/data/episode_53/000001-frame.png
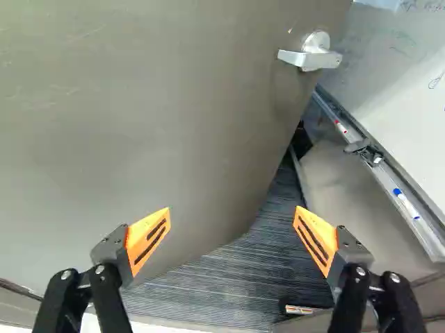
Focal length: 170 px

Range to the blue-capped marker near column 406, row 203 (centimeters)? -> 53.9
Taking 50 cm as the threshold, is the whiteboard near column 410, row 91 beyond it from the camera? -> Yes.
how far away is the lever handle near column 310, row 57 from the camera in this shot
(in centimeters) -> 33.5
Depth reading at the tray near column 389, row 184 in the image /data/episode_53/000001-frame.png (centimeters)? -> 61.0
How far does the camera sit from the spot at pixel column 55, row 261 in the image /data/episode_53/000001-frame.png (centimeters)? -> 45.9
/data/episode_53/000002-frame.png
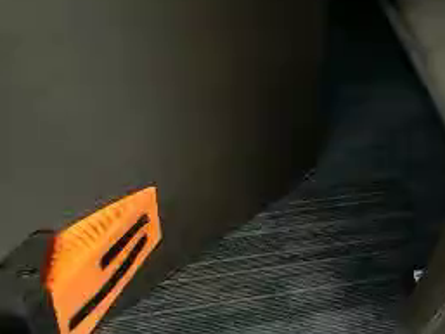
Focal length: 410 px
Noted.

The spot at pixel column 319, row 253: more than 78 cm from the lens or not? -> Yes.
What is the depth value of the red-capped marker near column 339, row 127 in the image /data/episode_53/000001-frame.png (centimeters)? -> 90.3
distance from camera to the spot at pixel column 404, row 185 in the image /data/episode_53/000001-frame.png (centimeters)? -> 58.5
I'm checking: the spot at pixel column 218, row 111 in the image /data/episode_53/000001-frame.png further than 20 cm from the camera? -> Yes.
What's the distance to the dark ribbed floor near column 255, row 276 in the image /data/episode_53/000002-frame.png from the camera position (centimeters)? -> 110.6
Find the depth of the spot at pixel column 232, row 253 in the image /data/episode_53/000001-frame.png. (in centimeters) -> 102.0
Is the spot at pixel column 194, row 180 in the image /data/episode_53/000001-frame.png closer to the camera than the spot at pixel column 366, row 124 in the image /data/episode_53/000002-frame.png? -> Yes.
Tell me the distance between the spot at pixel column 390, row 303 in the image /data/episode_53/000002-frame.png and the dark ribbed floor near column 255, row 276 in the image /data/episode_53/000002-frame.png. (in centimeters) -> 34.0
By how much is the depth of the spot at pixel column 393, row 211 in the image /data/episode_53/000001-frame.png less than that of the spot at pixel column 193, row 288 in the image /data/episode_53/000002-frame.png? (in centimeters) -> 38.4
